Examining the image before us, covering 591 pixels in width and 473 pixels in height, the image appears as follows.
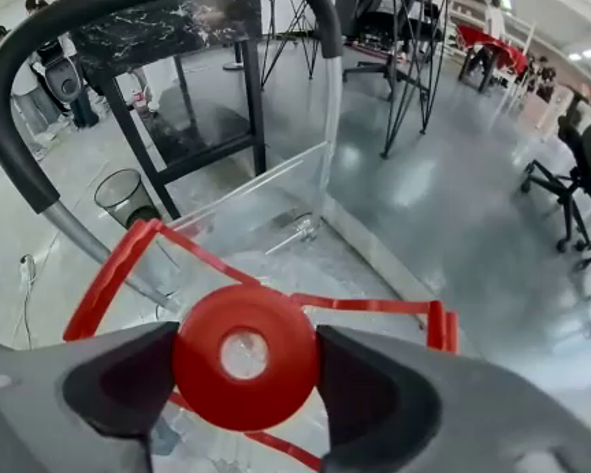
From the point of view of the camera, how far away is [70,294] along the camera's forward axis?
0.609 m

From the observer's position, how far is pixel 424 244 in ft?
1.997

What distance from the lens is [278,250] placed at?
0.666 m

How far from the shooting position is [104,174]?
3.378ft

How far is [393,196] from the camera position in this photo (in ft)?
2.297

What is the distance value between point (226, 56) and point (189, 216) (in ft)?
7.481

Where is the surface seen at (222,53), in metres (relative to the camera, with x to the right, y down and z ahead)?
(-0.692, -2.001, 1.677)

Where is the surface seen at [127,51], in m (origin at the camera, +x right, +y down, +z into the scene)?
(-0.354, -0.428, 0.263)

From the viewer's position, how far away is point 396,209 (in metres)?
0.667

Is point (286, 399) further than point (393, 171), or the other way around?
point (393, 171)

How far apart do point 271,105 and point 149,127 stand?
654mm

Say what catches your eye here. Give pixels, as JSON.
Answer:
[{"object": "red cap", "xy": [244, 356]}]

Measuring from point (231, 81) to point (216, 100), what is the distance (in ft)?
1.282

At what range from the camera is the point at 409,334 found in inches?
22.49

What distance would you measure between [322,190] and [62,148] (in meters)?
2.734

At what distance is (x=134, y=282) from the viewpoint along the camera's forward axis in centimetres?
29.0

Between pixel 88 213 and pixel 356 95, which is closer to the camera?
pixel 88 213

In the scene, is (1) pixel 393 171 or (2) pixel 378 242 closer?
(2) pixel 378 242
